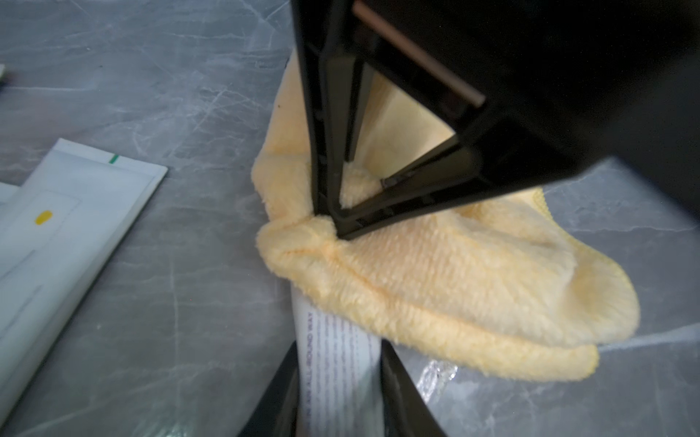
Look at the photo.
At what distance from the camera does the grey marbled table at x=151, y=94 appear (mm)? Roughly 136 millimeters from the viewpoint.
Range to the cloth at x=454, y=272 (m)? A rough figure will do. Roughly 0.08 meters.
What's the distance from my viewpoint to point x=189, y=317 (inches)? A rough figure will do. 4 inches or so.
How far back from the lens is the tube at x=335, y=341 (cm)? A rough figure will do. The tube at x=335, y=341 sits about 9 centimeters away.
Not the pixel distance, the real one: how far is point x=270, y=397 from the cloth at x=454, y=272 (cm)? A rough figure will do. About 7 centimeters.
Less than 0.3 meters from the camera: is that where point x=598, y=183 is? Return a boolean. True
